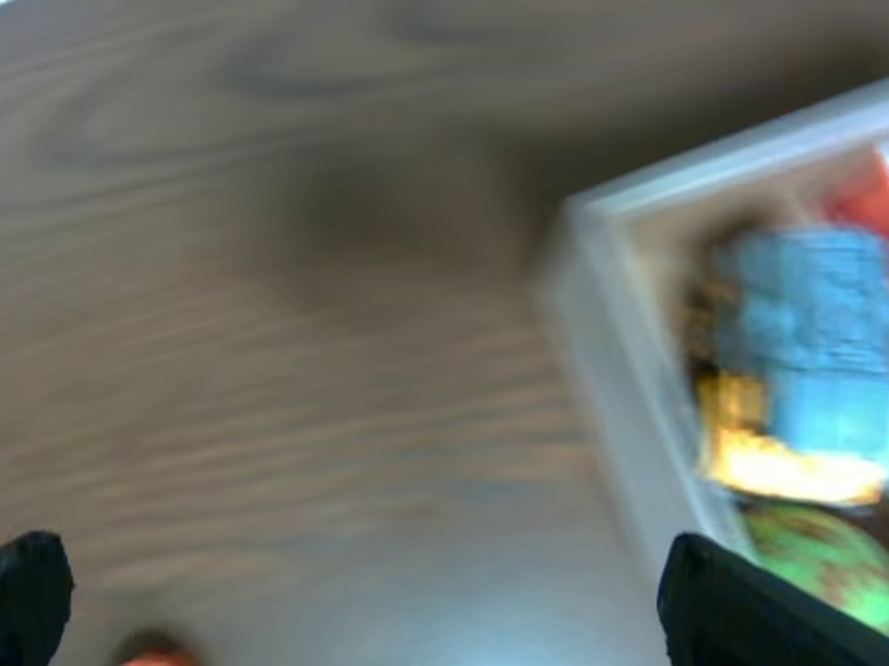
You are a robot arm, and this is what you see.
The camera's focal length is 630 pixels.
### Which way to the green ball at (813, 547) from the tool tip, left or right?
Right.

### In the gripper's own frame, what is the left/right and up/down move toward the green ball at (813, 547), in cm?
Right: 15.5 cm; down: 8.0 cm.

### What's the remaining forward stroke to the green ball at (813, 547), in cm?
About 8.7 cm.

